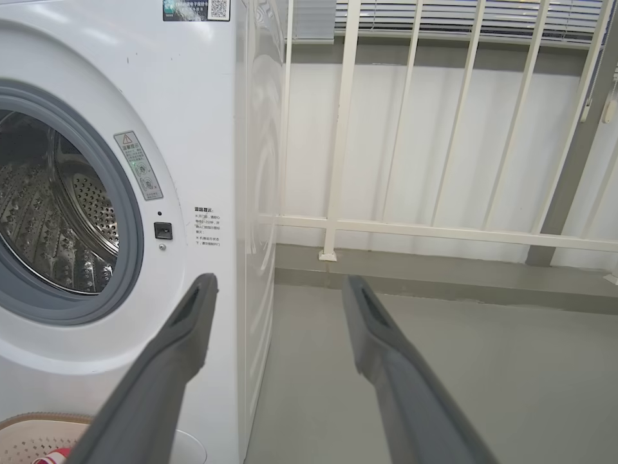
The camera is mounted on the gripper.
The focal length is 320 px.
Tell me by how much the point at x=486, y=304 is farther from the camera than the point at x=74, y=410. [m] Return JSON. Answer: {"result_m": 0.80}
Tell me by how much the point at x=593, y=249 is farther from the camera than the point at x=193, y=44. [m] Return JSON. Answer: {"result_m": 1.05}
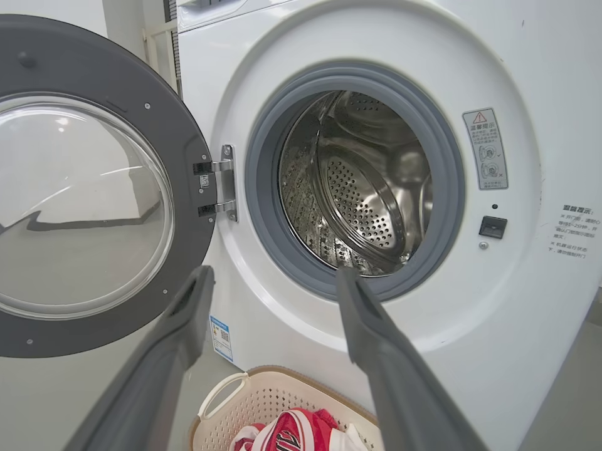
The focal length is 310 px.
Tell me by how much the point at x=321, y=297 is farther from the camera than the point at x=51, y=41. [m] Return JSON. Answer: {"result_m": 0.18}
